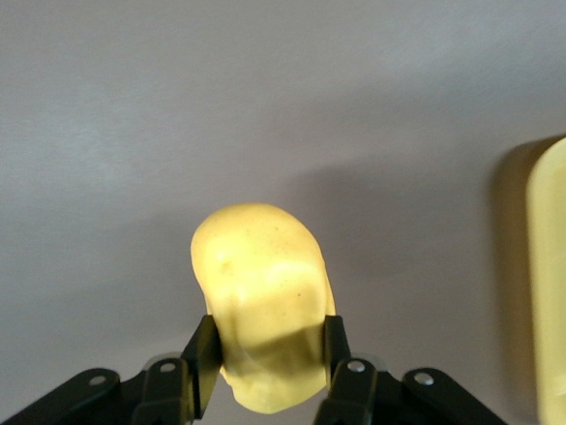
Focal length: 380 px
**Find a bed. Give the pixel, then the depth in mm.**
Not in frame

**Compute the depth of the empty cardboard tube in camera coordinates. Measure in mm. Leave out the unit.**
Not in this picture

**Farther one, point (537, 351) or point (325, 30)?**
point (537, 351)

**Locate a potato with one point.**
(262, 299)

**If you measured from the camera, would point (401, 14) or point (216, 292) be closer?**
point (216, 292)

